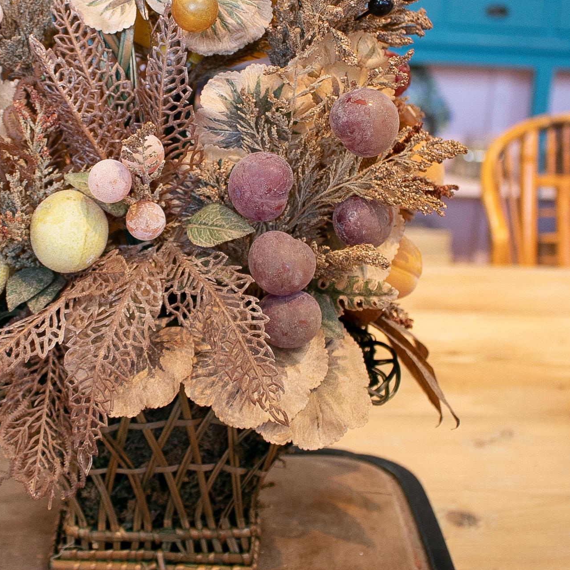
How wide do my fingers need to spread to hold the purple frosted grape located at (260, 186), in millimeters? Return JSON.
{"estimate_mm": 36}
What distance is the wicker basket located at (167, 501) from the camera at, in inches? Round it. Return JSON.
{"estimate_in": 31}
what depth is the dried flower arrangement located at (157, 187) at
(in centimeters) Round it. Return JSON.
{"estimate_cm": 71}
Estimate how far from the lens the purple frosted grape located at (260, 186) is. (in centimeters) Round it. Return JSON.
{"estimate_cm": 67}
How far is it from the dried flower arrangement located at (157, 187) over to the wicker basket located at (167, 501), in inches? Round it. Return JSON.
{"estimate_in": 8}
